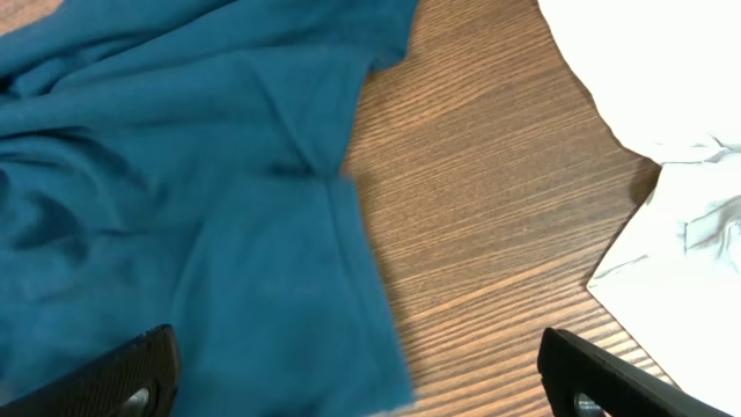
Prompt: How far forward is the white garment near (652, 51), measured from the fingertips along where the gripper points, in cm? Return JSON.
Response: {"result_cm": 18.6}

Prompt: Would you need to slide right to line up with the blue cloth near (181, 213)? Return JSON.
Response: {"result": false}

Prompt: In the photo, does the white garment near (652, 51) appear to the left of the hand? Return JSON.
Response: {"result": false}

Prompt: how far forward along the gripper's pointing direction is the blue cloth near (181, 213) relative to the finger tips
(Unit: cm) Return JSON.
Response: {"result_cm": 18.0}

